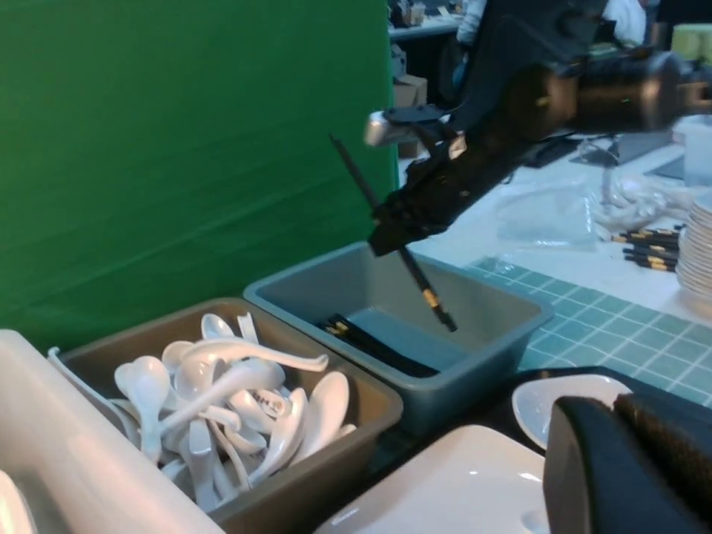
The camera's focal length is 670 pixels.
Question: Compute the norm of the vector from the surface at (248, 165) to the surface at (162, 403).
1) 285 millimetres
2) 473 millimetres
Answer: 1

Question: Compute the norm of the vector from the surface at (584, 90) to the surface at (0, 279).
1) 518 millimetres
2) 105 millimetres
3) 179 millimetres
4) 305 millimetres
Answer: 1

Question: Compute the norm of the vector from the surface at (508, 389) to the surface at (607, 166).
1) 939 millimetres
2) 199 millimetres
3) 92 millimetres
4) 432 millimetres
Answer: 1

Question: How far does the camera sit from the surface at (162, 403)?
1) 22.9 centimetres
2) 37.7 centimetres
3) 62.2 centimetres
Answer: 3

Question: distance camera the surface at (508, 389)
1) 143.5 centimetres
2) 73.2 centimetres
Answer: 2

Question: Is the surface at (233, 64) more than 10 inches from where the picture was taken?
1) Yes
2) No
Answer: 1

